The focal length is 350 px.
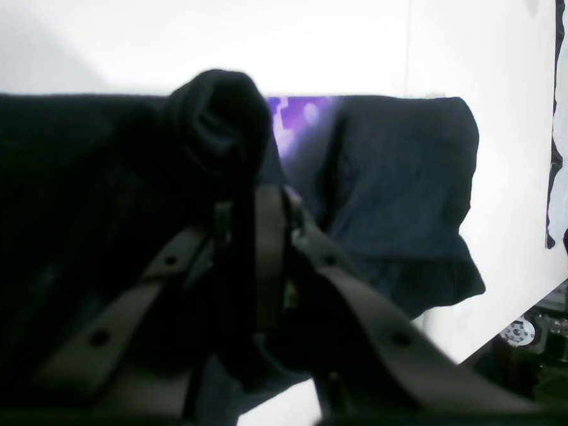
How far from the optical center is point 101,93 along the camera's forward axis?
0.126 metres

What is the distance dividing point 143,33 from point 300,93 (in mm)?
93

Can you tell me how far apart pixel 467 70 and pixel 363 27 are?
158 mm

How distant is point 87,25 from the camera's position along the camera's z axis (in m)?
0.126

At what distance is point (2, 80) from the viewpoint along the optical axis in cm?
10.8

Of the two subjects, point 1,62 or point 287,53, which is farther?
point 287,53

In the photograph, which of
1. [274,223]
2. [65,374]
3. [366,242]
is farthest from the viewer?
[366,242]

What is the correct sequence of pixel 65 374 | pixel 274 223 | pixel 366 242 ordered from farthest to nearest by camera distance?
pixel 366 242
pixel 274 223
pixel 65 374

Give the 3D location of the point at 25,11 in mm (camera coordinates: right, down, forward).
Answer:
(-91, -71, 112)

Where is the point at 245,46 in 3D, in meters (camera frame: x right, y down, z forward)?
(-0.020, -0.085, 0.175)

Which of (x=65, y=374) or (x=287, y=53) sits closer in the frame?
(x=65, y=374)

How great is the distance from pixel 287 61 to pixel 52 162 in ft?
0.445

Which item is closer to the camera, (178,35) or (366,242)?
(178,35)

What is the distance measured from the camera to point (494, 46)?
37.4cm

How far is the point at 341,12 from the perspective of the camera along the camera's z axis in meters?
0.220

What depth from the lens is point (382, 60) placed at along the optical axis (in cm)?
25.2

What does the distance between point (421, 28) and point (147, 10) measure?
0.744ft

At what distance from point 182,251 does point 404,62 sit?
0.818ft

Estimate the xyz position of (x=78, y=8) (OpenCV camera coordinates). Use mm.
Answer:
(-78, -78, 123)

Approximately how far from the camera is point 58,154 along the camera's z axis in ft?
0.353

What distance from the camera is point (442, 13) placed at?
0.302 m

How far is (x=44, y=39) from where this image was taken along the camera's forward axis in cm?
11.7
